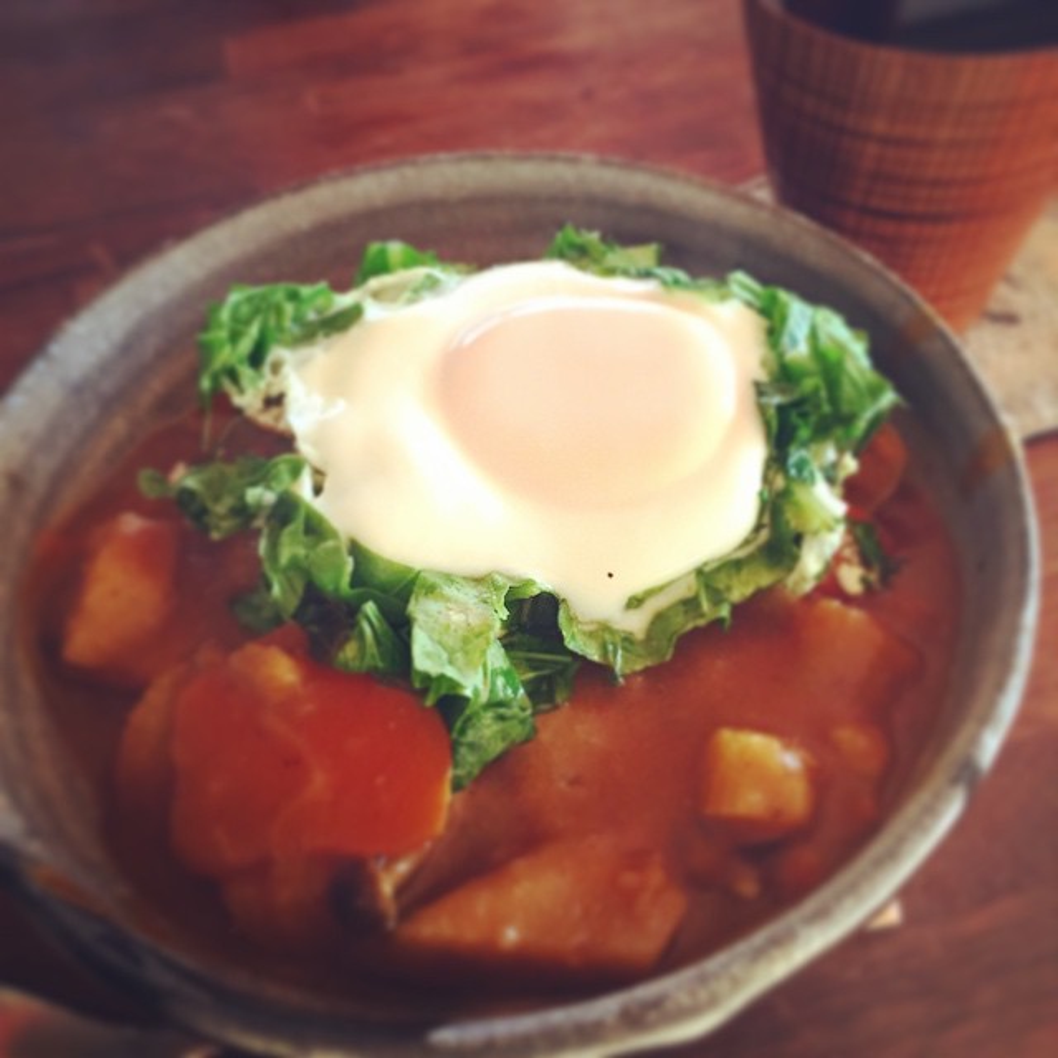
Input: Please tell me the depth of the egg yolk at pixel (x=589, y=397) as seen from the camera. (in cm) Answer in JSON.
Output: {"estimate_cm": 28}
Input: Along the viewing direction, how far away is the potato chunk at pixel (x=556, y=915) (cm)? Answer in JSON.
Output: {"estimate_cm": 26}
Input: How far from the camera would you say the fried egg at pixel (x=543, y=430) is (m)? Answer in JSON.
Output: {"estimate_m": 0.28}
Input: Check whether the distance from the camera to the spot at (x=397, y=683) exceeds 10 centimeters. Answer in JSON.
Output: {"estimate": true}
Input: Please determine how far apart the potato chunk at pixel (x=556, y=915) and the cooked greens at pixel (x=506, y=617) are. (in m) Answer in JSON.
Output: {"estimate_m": 0.04}
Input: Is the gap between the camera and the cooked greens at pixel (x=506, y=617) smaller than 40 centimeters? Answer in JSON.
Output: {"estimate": true}
